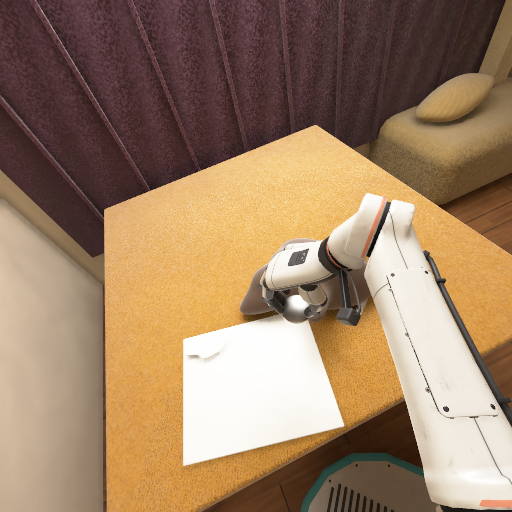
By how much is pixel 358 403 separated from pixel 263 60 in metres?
1.699

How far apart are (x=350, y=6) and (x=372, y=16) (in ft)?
0.568

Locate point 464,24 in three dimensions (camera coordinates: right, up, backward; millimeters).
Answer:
(1408, 1563, -1806)

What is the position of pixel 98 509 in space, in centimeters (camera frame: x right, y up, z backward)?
(-74.2, -119.4, -126.0)

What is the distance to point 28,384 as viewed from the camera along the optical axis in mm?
1190

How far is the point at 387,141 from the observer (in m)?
2.099

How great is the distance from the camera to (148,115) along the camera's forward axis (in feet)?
4.810

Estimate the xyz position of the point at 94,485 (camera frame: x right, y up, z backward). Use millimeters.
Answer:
(-783, -1112, -1296)

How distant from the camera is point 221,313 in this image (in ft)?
3.235

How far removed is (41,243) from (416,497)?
7.429 feet

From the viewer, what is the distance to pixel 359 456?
102.7cm

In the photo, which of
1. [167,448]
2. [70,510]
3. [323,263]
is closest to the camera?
[323,263]

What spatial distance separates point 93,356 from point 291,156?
1756 mm

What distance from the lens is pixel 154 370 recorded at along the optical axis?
2.943 feet

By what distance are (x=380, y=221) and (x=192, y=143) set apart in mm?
1575

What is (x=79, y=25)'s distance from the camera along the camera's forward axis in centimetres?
114.6

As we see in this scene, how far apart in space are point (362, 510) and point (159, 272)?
3.821 feet

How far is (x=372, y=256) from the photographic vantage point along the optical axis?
318 mm

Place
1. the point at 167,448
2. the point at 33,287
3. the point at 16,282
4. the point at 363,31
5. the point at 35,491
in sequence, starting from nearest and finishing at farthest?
the point at 167,448, the point at 35,491, the point at 16,282, the point at 33,287, the point at 363,31

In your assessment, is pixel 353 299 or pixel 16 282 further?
pixel 16 282

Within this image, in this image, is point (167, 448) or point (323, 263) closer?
point (323, 263)

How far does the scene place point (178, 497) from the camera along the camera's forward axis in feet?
2.209

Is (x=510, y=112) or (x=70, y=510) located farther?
(x=510, y=112)
